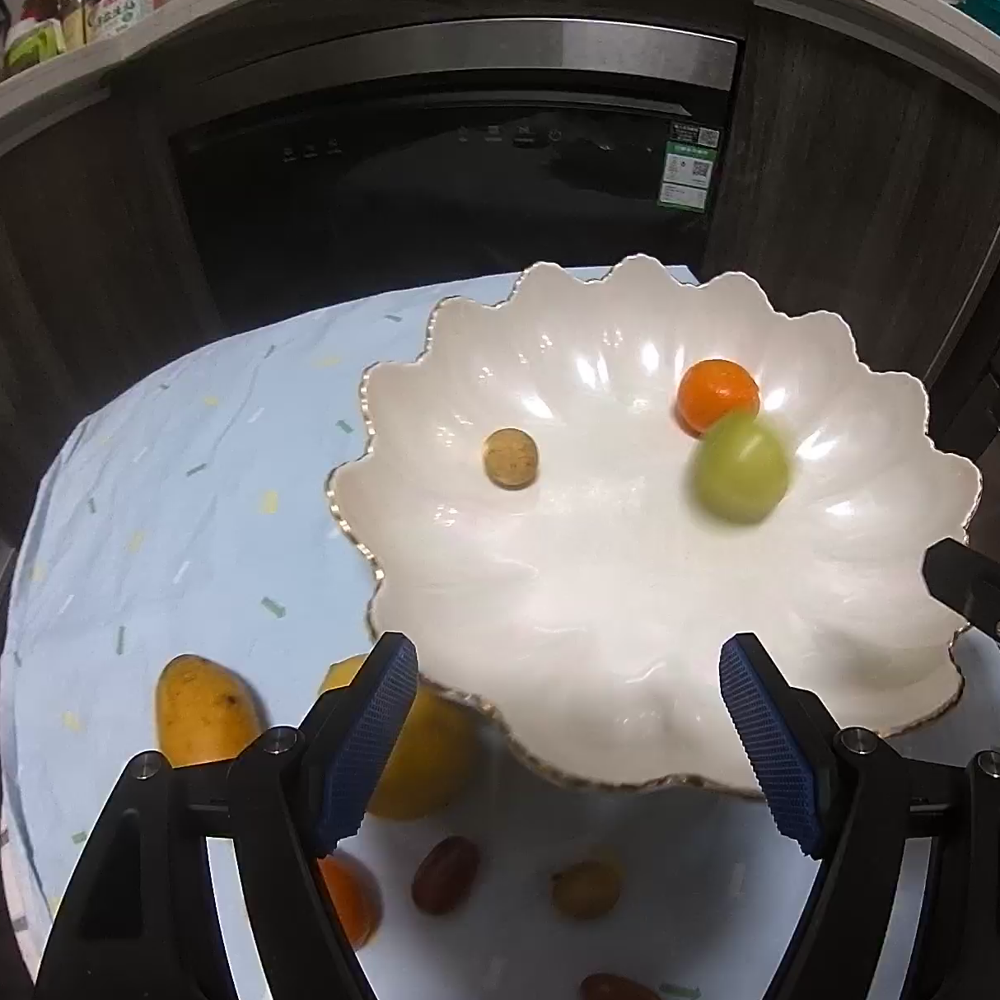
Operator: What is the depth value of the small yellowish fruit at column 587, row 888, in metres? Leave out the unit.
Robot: 0.134
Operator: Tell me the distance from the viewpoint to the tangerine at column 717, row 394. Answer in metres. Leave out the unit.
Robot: 0.251
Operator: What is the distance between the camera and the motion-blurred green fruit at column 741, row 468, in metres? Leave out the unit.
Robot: 0.210
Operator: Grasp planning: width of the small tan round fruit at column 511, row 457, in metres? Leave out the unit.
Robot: 0.026
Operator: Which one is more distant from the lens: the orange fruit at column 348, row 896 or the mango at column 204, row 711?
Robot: mango
